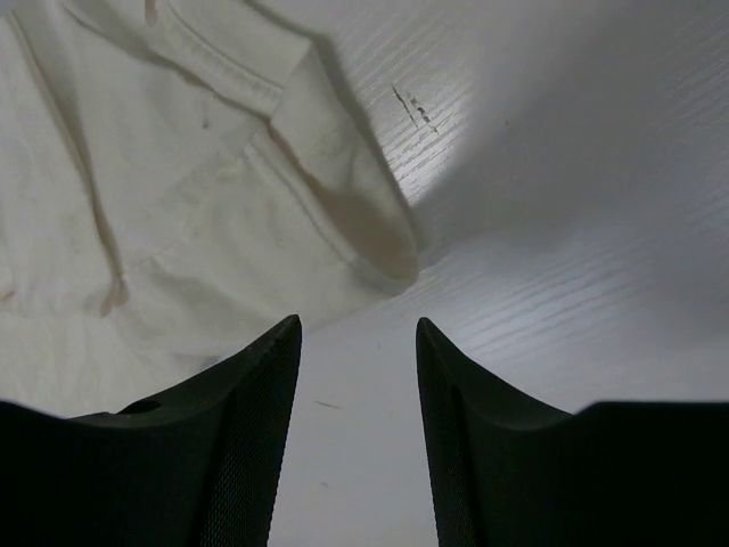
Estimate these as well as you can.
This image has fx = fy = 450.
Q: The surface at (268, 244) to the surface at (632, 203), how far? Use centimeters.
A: 14.4 cm or so.
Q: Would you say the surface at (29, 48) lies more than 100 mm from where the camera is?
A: Yep
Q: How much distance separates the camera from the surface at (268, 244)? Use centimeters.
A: Its depth is about 20.3 cm.
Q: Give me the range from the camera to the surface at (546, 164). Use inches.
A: Approximately 5.6 in.
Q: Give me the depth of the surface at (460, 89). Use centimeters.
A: The surface at (460, 89) sits about 14.2 cm away.
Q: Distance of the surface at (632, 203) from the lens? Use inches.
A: About 5.4 in.
